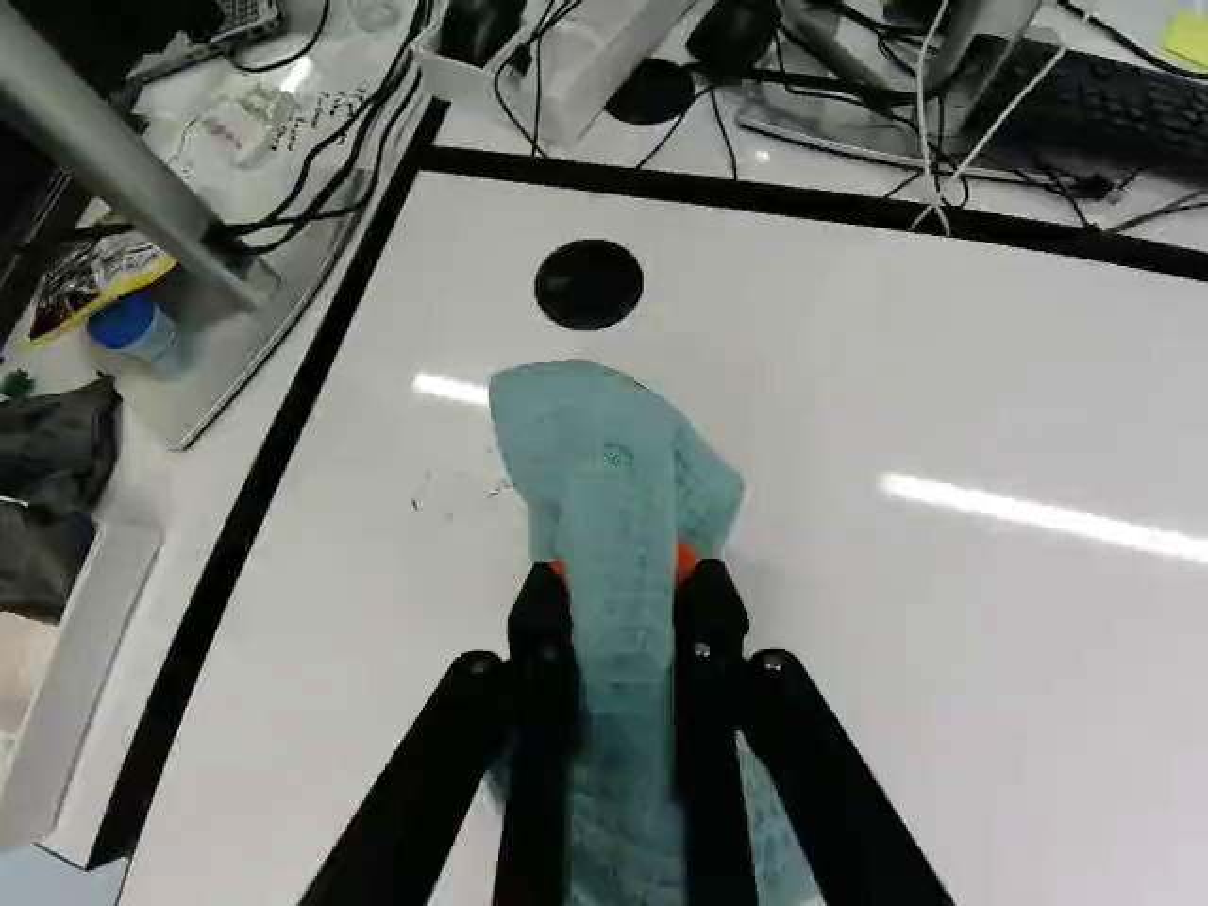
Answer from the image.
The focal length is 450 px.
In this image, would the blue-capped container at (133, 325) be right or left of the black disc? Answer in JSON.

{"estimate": "left"}

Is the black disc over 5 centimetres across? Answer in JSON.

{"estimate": true}

